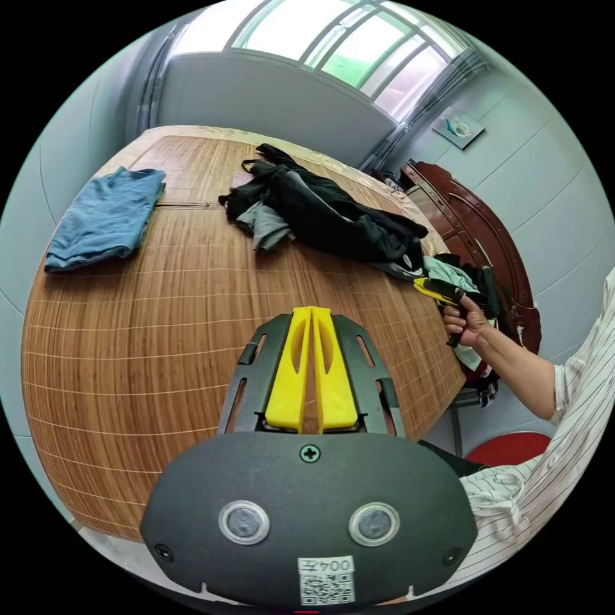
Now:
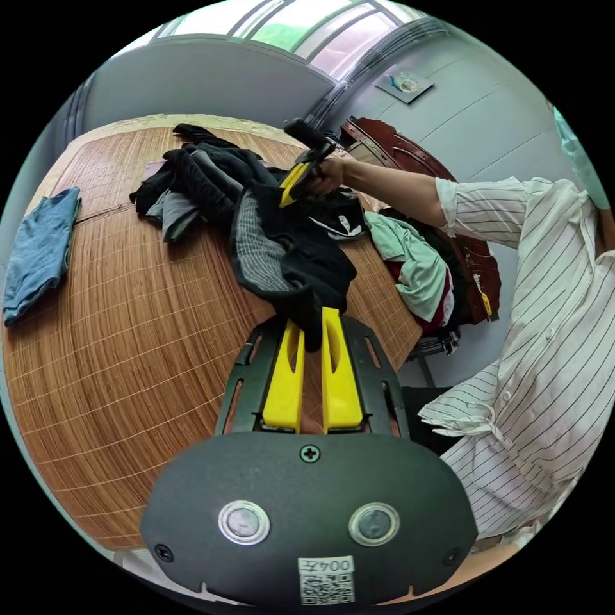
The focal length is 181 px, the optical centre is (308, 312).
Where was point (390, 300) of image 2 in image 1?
[441, 345]
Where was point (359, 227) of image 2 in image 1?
[420, 269]
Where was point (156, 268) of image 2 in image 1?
[242, 272]
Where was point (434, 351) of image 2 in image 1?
[470, 403]
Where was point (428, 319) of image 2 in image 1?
[473, 368]
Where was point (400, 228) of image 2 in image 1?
[455, 275]
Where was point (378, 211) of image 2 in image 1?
[434, 256]
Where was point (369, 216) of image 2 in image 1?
[428, 260]
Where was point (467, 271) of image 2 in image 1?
[512, 323]
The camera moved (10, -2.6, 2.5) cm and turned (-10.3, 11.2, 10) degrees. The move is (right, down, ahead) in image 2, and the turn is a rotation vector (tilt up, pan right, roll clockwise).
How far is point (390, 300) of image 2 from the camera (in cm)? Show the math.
Same point in image 1: (441, 345)
Lens distortion: too large to triangulate
Estimated depth ≈ 82.6 cm
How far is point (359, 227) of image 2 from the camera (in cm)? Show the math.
Same point in image 1: (420, 269)
Lens distortion: too large to triangulate
Estimated depth ≈ 81.4 cm
